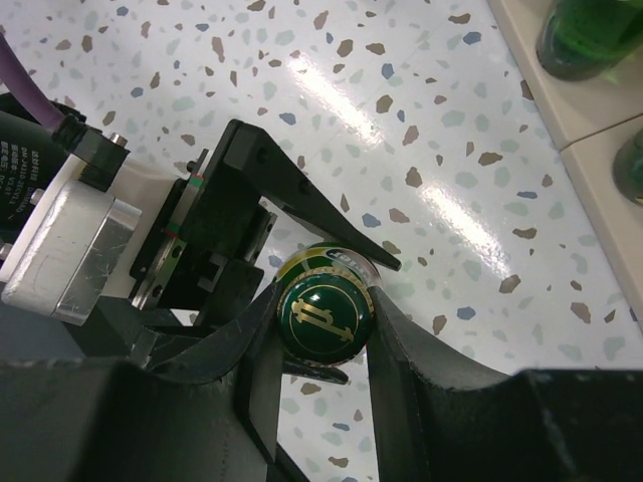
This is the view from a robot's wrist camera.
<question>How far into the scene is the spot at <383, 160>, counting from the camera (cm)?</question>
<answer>Around 37.8 centimeters.</answer>
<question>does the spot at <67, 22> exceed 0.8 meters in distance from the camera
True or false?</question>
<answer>false</answer>
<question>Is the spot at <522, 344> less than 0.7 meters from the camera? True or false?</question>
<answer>true</answer>
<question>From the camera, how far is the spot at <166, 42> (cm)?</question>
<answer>Close to 43.8 centimeters.</answer>
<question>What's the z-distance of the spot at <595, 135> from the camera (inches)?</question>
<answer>Looks like 12.3 inches.</answer>
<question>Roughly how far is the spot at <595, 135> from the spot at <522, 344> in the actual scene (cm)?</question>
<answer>Around 18.4 centimeters, point to point.</answer>
